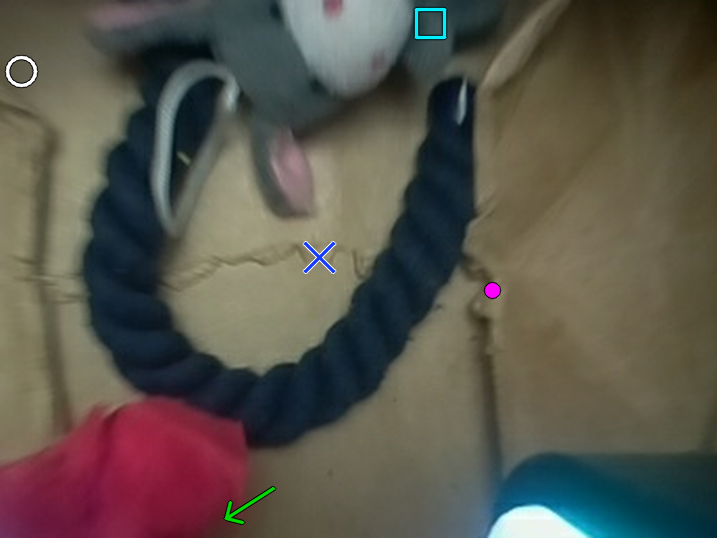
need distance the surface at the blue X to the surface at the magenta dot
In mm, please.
42 millimetres
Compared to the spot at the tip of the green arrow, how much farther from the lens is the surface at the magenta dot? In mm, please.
56 millimetres
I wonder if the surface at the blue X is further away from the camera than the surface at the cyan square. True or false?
true
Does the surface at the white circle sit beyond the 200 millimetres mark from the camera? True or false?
false
